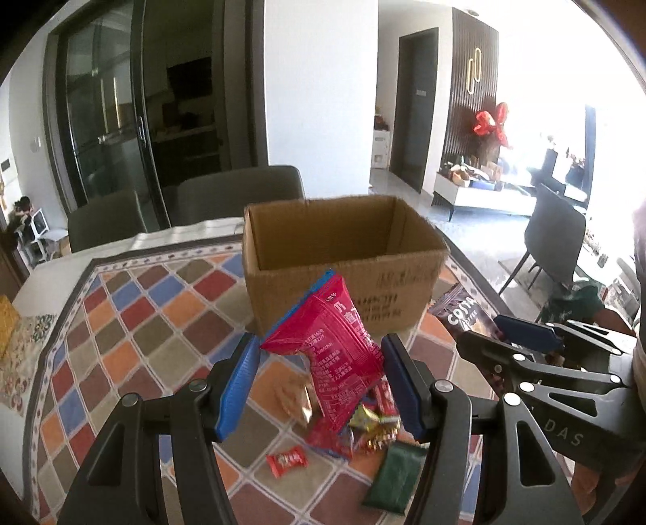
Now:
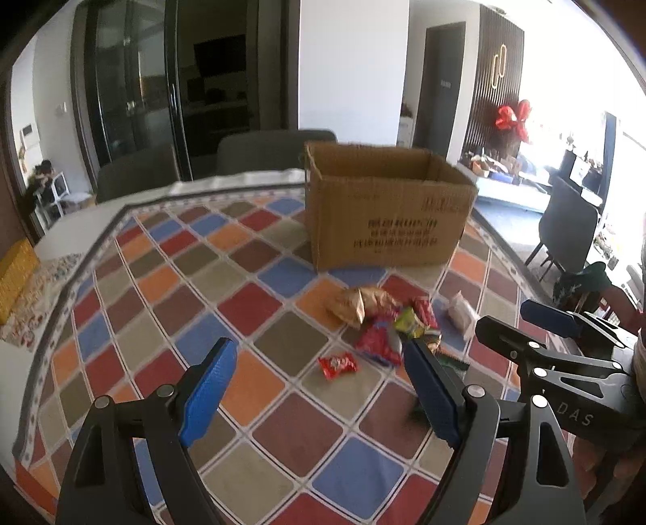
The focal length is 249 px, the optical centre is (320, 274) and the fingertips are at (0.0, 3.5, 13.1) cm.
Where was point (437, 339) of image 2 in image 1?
[394, 426]
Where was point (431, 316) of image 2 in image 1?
[390, 402]
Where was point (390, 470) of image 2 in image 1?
out of view
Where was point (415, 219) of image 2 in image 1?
[370, 297]
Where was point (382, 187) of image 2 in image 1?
[324, 274]
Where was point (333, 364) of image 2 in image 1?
[280, 462]
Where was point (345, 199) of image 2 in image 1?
[282, 292]
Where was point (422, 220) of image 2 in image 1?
[379, 297]
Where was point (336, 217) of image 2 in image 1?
[274, 309]
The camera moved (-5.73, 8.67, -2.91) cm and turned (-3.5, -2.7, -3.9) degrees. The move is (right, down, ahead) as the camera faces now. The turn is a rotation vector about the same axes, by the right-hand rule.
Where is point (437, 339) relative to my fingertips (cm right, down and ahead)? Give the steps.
Same point in image 1: (394, 426)
Lens distortion: too large to triangulate
Estimated depth ~ 26.7 cm
Right of the camera ~ 14.0 cm
Down from the camera ~ 7.7 cm
Offset = (right, down, depth) - fingertips = (14.0, 7.7, 26.7) - (0.0, 3.5, 13.1) = (14.0, 4.2, 13.6) cm
Between the fingers? no
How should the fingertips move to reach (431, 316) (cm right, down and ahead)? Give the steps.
Same point in image 1: (390, 402)
Lens distortion: too large to triangulate
Estimated depth ~ 28.9 cm
Right of the camera ~ 14.1 cm
Down from the camera ~ 5.2 cm
Offset = (right, down, depth) - fingertips = (14.1, 5.2, 28.9) - (0.0, 3.5, 13.1) = (14.1, 1.7, 15.8) cm
Between the fingers? no
